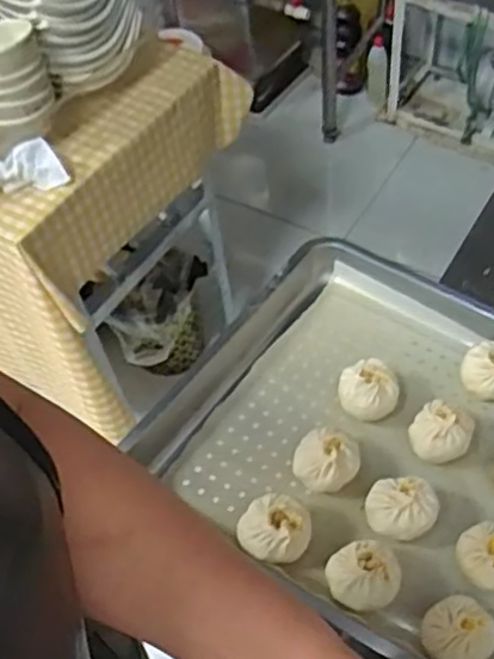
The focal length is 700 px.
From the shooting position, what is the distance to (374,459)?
685mm

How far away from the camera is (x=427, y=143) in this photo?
2.27 metres

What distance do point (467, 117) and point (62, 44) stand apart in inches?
57.41

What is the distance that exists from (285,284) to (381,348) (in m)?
0.13

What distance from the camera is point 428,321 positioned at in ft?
2.59

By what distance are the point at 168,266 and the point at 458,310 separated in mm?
958

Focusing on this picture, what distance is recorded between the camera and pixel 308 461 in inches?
25.46

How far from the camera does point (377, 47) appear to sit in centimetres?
236.7

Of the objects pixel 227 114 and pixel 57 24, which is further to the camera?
pixel 227 114

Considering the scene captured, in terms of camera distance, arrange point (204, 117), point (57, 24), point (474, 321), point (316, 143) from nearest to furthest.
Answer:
point (474, 321)
point (57, 24)
point (204, 117)
point (316, 143)

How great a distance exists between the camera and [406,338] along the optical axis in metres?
0.79

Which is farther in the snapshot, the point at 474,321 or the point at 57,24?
the point at 57,24

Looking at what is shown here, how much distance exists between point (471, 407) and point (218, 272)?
1.03 meters

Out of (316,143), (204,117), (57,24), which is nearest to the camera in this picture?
(57,24)

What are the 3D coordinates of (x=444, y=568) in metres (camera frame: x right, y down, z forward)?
(0.182, 0.220, 0.600)

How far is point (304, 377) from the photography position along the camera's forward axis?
2.512 feet

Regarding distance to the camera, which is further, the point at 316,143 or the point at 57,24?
the point at 316,143

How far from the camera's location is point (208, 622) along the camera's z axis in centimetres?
33.2

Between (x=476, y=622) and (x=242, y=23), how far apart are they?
6.622 ft

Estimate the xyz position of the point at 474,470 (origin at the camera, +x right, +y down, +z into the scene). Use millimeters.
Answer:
(226, 139, 659)

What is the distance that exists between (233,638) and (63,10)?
1057 mm

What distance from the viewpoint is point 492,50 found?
211.0cm

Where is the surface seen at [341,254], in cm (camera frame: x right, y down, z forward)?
(11.2, -8.1, 82.9)
